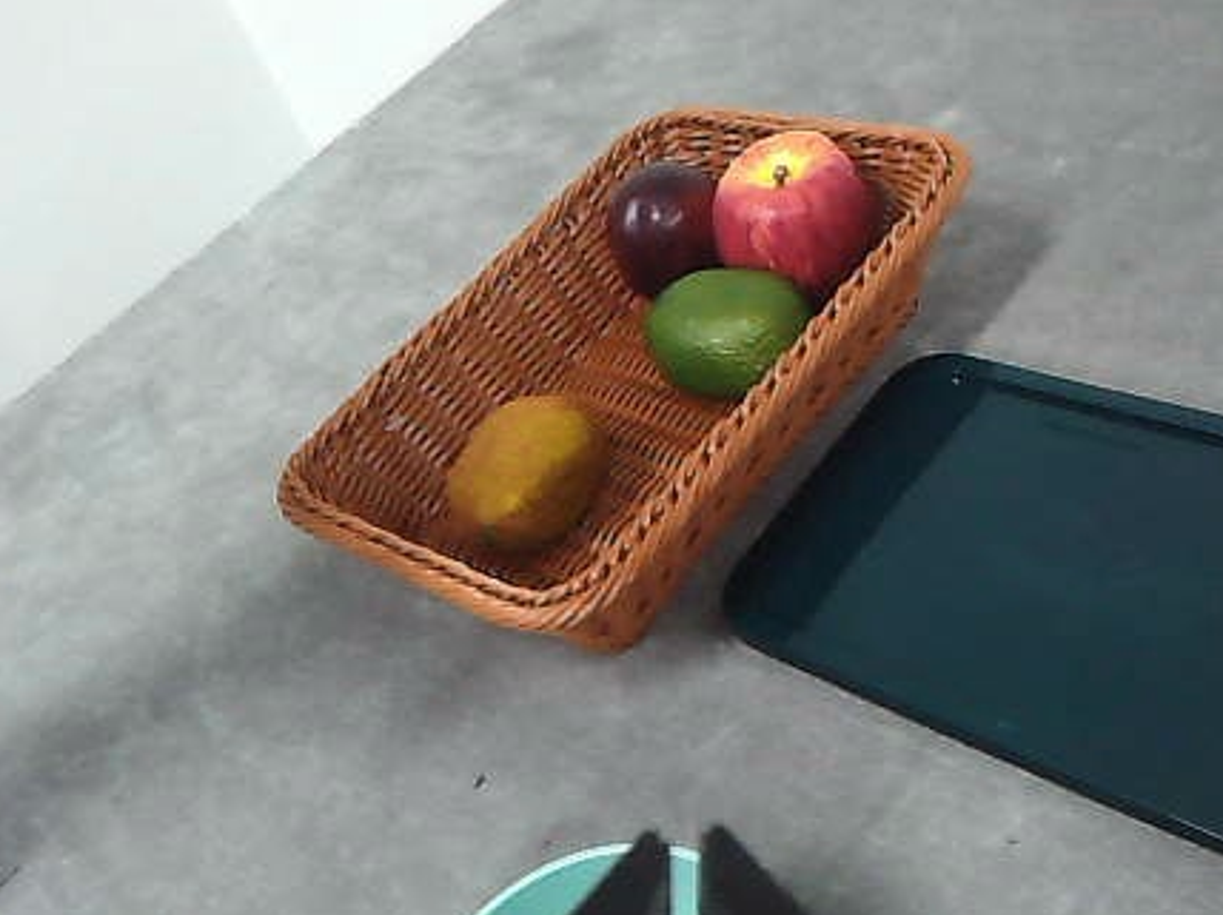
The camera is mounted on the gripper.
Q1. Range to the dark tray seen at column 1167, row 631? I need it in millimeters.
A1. 430

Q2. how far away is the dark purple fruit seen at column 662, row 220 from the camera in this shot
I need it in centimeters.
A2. 57.3

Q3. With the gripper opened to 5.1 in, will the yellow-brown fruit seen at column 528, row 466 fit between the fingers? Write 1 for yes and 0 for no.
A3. 1

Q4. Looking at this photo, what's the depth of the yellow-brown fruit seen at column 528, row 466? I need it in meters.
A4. 0.510

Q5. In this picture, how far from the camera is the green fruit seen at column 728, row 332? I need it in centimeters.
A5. 52.0

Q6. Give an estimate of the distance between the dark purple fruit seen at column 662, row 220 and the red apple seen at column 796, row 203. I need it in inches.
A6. 2.7

